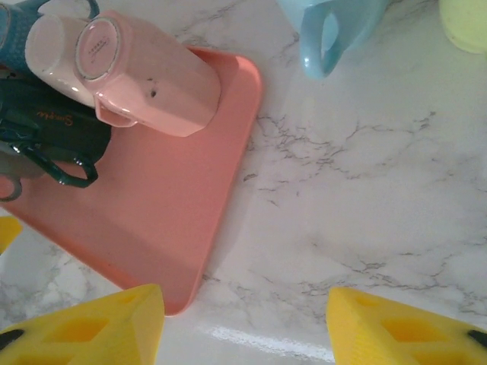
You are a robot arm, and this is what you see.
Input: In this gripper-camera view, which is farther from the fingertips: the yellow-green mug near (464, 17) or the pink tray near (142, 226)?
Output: The pink tray.
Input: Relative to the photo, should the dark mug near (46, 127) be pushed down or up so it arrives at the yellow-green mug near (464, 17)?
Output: Up.
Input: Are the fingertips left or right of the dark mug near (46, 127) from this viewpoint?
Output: Right.
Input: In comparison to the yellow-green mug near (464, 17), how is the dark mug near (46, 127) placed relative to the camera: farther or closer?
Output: Farther.
